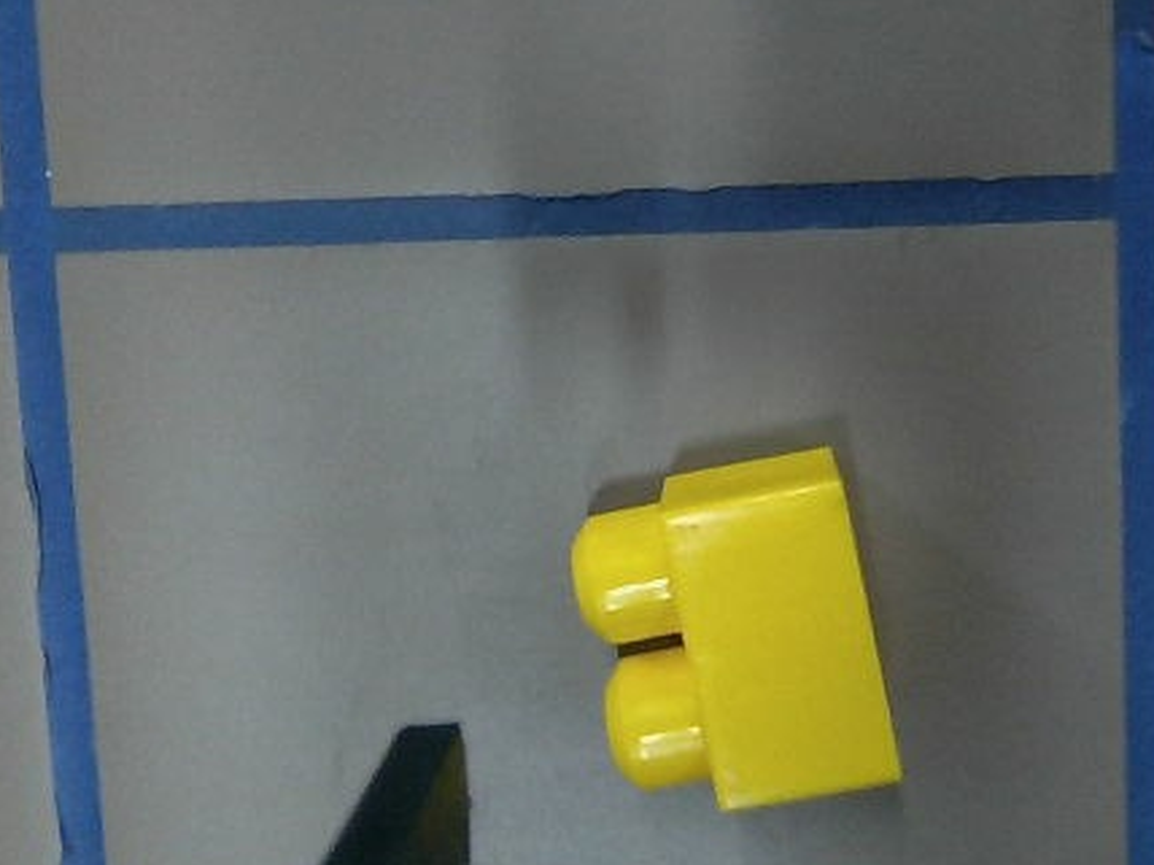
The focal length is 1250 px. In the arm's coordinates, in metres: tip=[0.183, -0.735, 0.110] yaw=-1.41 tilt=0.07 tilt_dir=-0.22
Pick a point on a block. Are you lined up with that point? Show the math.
Block: at (748, 629)
Where the gripper would land: (815, 571)
Error right in the image ~ -0.013 m
Error up in the image ~ -0.011 m
Image right, in the arm's axes = (cos(yaw), sin(yaw)) = (cos(-1.41), sin(-1.41)) = (0.160, -0.987)
Image up, in the arm's axes = (-sin(yaw), cos(yaw)) = (0.987, 0.160)
Move = error right * image right + error up * image up = -0.013 * (0.160, -0.987) + (-0.011) * (0.987, 0.160) = (-0.013, 0.011) m
Target = tip + move = (0.183, -0.735) + (-0.013, 0.011) = (0.170, -0.724) m
Length of the move = sqrt((-0.013)**2 + 0.011**2) = 0.017 m
Lined up (within 0.02 m)? 0.017 < 0.02, so yes
